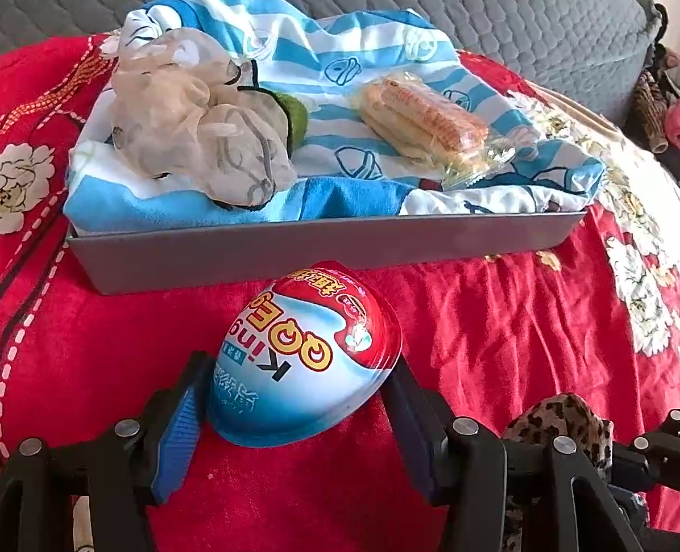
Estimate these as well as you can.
Input: What's the distance to the grey tray at pixel (306, 242) from the camera position? Give it in centimetres. No need to be exact.
Output: 14 cm
Input: How far away from the viewer does the red blanket at pixel (21, 333) sit? Give it in centimetres. No need to be exact.
Output: 10 cm
Input: Camera-to-point (149, 271) range? Give it in centimetres. No need to be exact.
Output: 13 cm
Input: Distance of point (369, 101) from the lens? Give it in centimetres. No need to be exact.
Output: 24 cm
